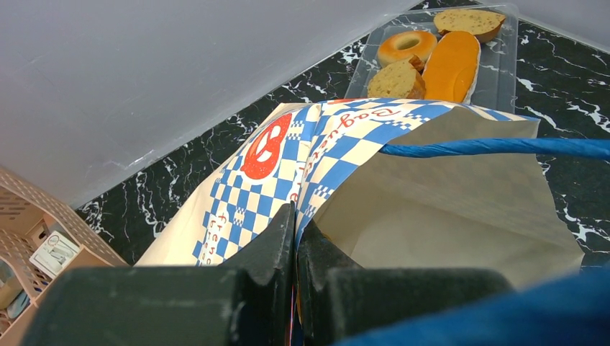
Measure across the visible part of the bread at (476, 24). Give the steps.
Actual size ≈ 10.8 cm
Endpoints: (435, 17), (499, 29)
Apparent size = √((499 - 435)² + (29 - 17)²) = 65 px
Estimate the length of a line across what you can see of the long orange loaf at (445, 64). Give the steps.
Actual size ≈ 6.9 cm
Endpoints: (427, 62), (477, 70)
Apparent size = √((477 - 427)² + (70 - 62)²) = 51 px
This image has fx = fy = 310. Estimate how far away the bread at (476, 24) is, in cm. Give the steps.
Depth = focal length × actual size / apparent size = 310 × 10.8 / 65 = 51.5 cm
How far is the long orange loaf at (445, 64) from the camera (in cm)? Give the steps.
Depth = focal length × actual size / apparent size = 310 × 6.9 / 51 = 41.9 cm
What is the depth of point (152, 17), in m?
0.48
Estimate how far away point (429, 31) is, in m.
0.58
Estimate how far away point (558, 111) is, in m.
0.41
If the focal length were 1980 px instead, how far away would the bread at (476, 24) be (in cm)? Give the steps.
Depth = focal length × actual size / apparent size = 1980 × 10.8 / 65 = 329.0 cm
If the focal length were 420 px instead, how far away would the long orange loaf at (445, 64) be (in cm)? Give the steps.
Depth = focal length × actual size / apparent size = 420 × 6.9 / 51 = 56.8 cm
